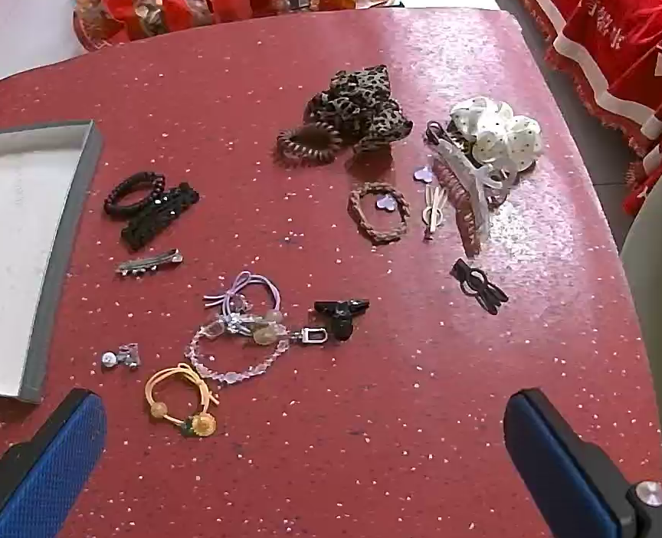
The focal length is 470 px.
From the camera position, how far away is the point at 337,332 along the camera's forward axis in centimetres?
37.0

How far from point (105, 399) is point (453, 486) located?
0.291 metres

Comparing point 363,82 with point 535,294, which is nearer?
point 535,294

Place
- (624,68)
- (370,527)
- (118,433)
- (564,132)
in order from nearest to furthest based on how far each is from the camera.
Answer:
(370,527), (118,433), (564,132), (624,68)

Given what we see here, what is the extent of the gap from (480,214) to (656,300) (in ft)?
1.724

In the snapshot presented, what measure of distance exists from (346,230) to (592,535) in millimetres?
358

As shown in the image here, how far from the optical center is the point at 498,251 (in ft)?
1.319

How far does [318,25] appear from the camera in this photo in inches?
20.48

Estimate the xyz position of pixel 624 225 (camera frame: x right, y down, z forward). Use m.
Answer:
(0.745, -0.105, 1.025)

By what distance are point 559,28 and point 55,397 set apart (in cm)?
142.9

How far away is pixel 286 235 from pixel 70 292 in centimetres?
21.1

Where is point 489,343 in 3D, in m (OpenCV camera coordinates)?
(0.131, 0.062, 0.370)

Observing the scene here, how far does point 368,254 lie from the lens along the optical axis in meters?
0.403

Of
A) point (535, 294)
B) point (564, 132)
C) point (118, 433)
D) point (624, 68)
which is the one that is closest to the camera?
point (118, 433)

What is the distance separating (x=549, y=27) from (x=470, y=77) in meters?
0.978

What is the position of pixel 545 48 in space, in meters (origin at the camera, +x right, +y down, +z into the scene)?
(0.688, -0.688, 1.264)

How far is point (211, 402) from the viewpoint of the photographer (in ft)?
1.165

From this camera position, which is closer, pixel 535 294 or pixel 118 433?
pixel 118 433

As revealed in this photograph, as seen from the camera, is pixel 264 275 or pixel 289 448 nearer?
pixel 289 448

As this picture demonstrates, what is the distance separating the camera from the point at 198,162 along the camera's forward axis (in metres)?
0.443

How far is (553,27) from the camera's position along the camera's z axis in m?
1.144

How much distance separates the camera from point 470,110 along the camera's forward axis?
431mm

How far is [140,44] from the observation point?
519 millimetres
